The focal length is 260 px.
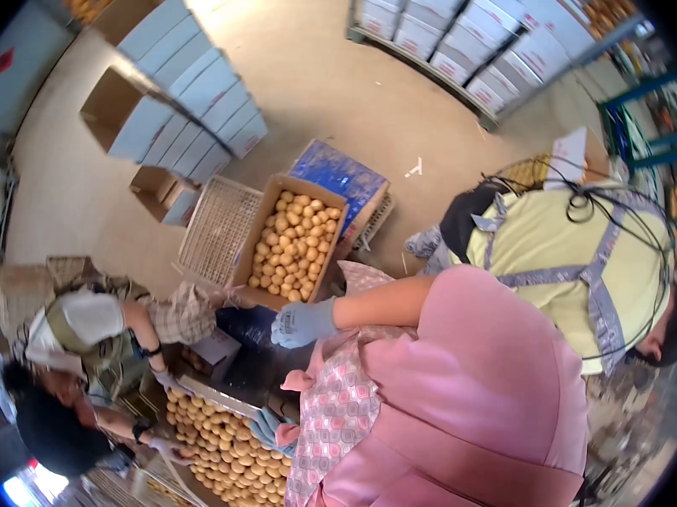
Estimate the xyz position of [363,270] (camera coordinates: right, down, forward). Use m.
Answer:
(0.076, 0.052, 0.780)

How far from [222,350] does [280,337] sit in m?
0.508

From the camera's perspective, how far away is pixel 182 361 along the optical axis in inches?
38.55

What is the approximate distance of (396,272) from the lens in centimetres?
149.1

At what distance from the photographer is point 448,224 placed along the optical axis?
27.02 inches

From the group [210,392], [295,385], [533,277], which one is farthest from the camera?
[210,392]

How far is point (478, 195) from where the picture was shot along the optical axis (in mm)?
623

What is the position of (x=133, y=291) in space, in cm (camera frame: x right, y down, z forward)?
(-66.5, 12.1, 64.5)

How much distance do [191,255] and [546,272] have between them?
1.365m

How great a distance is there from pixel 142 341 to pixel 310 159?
0.934m

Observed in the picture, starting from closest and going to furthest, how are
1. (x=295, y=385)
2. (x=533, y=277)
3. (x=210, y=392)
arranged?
(x=295, y=385)
(x=533, y=277)
(x=210, y=392)

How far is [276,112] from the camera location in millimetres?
1359

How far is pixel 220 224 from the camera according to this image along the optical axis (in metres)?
1.155

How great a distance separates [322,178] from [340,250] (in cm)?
31.5

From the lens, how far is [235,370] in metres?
0.997

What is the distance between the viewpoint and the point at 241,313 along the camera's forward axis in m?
1.037

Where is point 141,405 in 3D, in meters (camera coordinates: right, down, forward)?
(-1.106, 0.858, 0.958)

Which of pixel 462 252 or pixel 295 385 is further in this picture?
pixel 462 252

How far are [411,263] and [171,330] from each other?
4.014 ft

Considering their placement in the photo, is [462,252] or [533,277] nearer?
[533,277]

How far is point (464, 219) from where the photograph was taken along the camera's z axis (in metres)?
0.635

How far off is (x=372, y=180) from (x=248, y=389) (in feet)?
3.501
